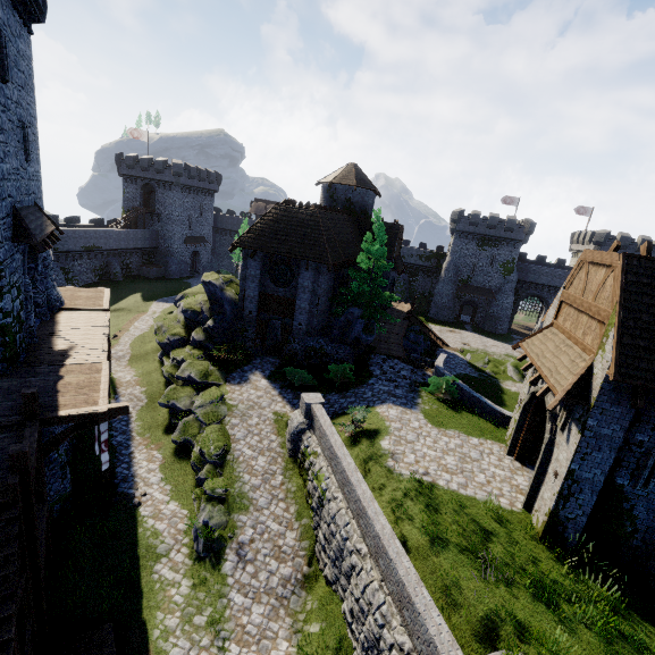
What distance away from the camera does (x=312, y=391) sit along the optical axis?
22238 millimetres

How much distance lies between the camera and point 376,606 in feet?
33.2

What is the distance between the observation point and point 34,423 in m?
11.1

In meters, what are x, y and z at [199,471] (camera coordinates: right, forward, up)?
(-6.10, 17.54, -6.85)

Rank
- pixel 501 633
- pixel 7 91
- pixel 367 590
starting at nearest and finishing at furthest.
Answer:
pixel 501 633, pixel 367 590, pixel 7 91

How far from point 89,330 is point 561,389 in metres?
20.7

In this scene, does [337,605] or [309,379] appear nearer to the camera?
[337,605]

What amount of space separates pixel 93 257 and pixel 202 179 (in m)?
20.6

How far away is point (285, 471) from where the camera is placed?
1742 cm

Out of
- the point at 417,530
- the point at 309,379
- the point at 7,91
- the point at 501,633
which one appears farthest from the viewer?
the point at 309,379

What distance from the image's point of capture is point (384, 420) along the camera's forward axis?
1740 cm

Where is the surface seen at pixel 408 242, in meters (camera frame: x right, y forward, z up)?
(14.44, 64.37, 15.28)

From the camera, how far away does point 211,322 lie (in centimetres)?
2533

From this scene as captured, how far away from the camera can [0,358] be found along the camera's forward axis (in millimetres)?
13575

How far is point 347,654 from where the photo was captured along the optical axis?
10741 mm

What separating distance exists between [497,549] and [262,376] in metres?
16.4

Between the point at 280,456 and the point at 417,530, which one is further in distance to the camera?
the point at 280,456

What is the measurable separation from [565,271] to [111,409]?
61992 millimetres

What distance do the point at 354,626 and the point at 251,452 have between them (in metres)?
9.00

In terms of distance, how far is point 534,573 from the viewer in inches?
388

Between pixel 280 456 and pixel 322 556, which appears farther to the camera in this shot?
pixel 280 456

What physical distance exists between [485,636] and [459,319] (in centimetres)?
5411

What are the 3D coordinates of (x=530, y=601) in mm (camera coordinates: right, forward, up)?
(5395, 9415, -7241)
